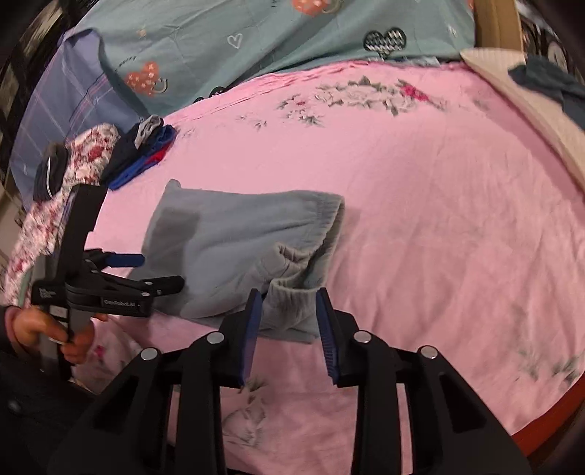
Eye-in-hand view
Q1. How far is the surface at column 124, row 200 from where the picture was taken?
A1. 44.8 cm.

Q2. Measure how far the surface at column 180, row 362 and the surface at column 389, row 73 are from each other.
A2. 64.3 cm.

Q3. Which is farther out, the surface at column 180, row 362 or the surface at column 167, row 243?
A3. The surface at column 167, row 243.

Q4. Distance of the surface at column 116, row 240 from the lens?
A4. 35.3 cm.

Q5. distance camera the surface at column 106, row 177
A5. 45.6 cm.

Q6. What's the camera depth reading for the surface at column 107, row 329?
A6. 21.9 cm.

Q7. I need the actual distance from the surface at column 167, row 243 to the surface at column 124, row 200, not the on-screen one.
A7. 35.0 cm.

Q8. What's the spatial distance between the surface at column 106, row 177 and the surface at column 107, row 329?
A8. 46.0 cm.

